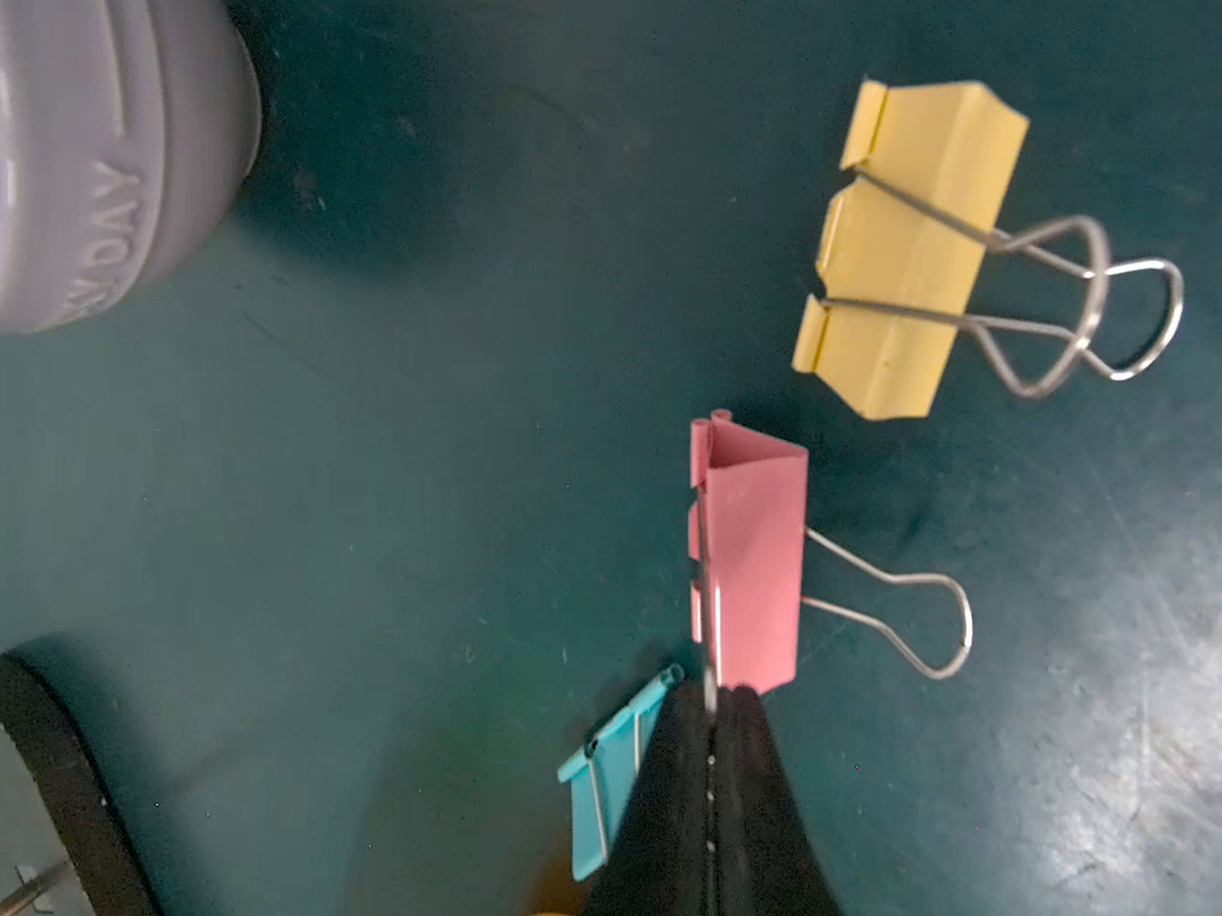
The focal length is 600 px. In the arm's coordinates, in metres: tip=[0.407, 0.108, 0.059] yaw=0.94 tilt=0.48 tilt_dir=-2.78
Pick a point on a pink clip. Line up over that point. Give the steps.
Pink clip: pixel (751, 560)
Where the gripper would land: (759, 618)
Gap right in the picture: about -0.002 m
Gap up in the picture: about 0.012 m
Picture right, in the arm's axes = (cos(yaw), sin(yaw)) = (cos(0.94), sin(0.94)) = (0.590, 0.808)
Picture up, in the arm's axes = (-sin(yaw), cos(yaw)) = (-0.808, 0.590)
Move = gap right * picture right + gap up * picture up = -0.002 * (0.590, 0.808) + 0.012 * (-0.808, 0.590) = (-0.011, 0.005) m
Target = tip + move = (0.407, 0.108) + (-0.011, 0.005) = (0.396, 0.113) m
Length of the move = sqrt((-0.011)^2 + 0.005^2) = 0.012 m
Lined up before moving (within 0.02 m)? 0.012 < 0.02, so yes
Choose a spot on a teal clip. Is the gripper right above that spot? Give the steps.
Teal clip: pixel (611, 776)
Where the gripper would land: (759, 618)
Gap right in the picture: about -0.041 m
Gap up in the picture: about -0.056 m
Picture right, in the arm's axes = (cos(yaw), sin(yaw)) = (cos(0.94), sin(0.94)) = (0.590, 0.808)
Picture up, in the arm's axes = (-sin(yaw), cos(yaw)) = (-0.808, 0.590)
Move = gap right * picture right + gap up * picture up = -0.041 * (0.590, 0.808) + (-0.056) * (-0.808, 0.590) = (0.021, -0.066) m
Target = tip + move = (0.407, 0.108) + (0.021, -0.066) = (0.428, 0.042) m
Length of the move = sqrt(0.021^2 + (-0.066)^2) = 0.069 m
Lined up (within 0.02 m)? 0.069 >= 0.02, so no
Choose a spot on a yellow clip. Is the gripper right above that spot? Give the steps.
Yellow clip: pixel (909, 246)
Where the gripper would land: (759, 618)
Gap right in the picture: about 0.023 m
Gap up in the picture: about 0.069 m
Picture right, in the arm's axes = (cos(yaw), sin(yaw)) = (cos(0.94), sin(0.94)) = (0.590, 0.808)
Picture up, in the arm's axes = (-sin(yaw), cos(yaw)) = (-0.808, 0.590)
Move = gap right * picture right + gap up * picture up = 0.023 * (0.590, 0.808) + 0.069 * (-0.808, 0.590) = (-0.042, 0.059) m
Target = tip + move = (0.407, 0.108) + (-0.042, 0.059) = (0.365, 0.167) m
Length of the move = sqrt((-0.042)^2 + 0.059^2) = 0.072 m
Lined up (within 0.02 m)? 0.072 >= 0.02, so no
